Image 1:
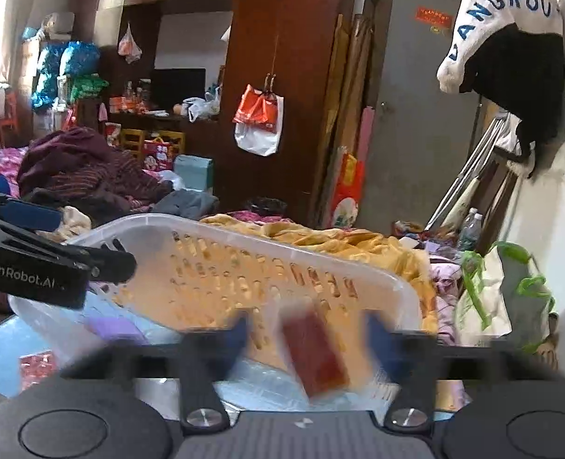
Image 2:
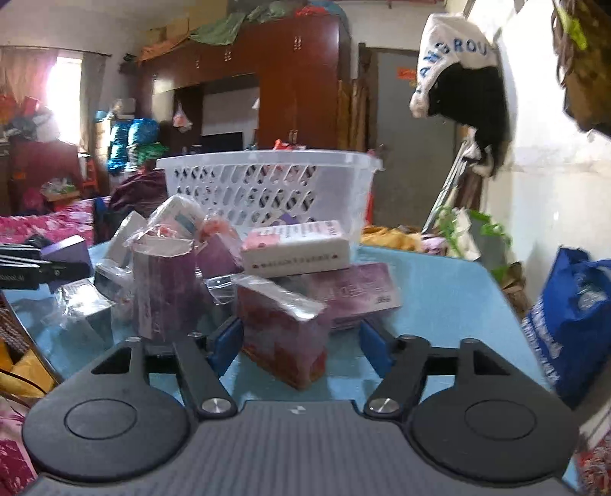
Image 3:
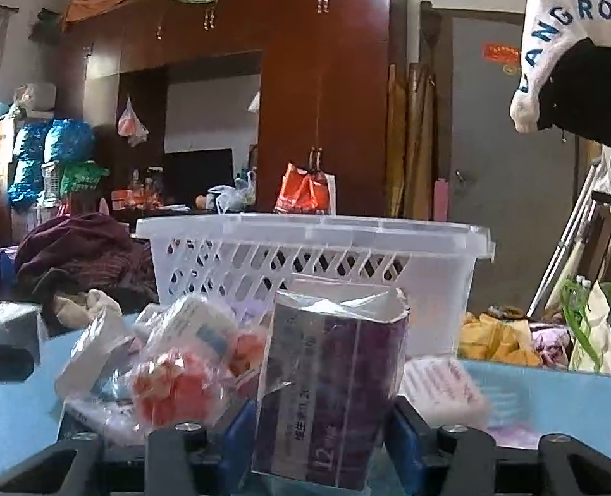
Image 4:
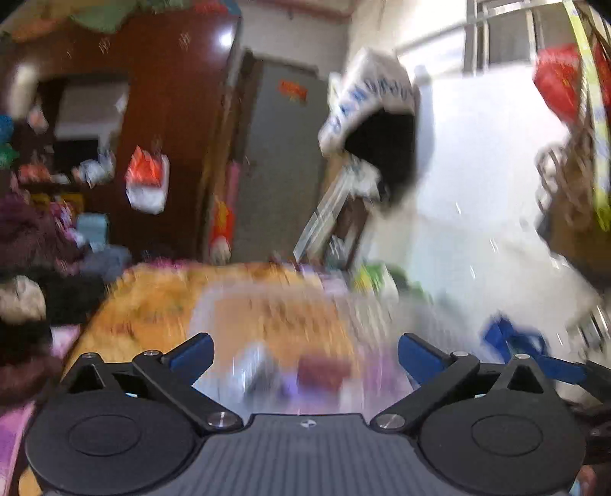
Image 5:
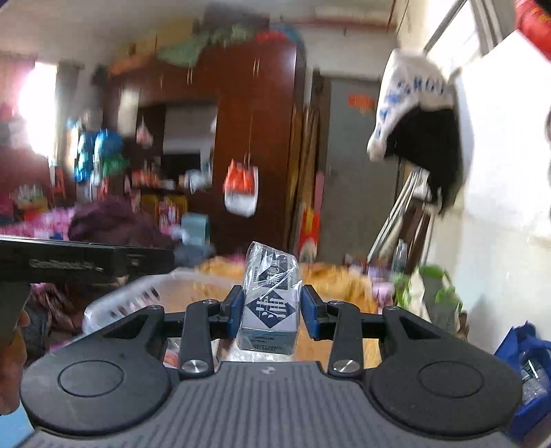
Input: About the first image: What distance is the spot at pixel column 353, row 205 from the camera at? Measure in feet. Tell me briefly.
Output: Roughly 8.3 ft.
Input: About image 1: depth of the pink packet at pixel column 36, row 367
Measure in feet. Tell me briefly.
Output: Depth: 0.8 ft.
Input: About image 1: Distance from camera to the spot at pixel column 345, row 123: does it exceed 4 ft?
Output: Yes.
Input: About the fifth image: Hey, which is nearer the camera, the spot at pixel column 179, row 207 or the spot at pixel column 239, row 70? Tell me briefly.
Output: Closer: the spot at pixel column 239, row 70
